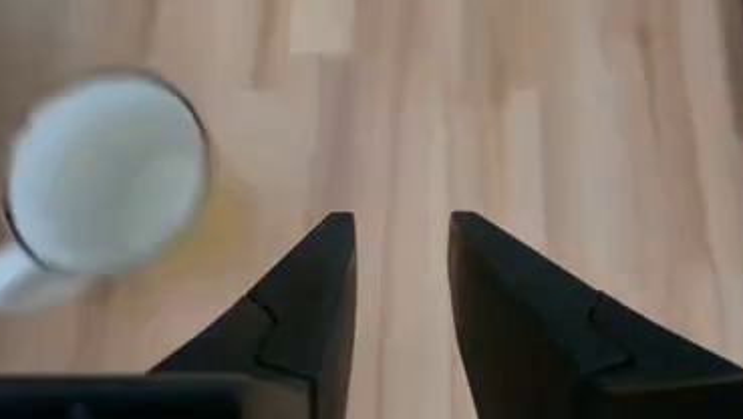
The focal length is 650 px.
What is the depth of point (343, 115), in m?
0.421
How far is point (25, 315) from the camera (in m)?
0.390
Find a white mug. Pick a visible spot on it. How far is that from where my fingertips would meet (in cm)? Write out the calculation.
Where the fingertips would meet: at (414, 237), depth ≈ 10.9 cm
White mug: at (109, 164), depth ≈ 30.8 cm
Forward = object depth − fingertip depth = 30.8 − 10.9 = 19.9 cm
Right of the fingertips ≈ -12.5 cm
Down from the fingertips ≈ -0.1 cm
Distance = √(forward² + right² + down²) = √(19.9² + (-12.5)² + (-0.1)²) = 23.5 cm
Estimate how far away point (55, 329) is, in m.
0.387
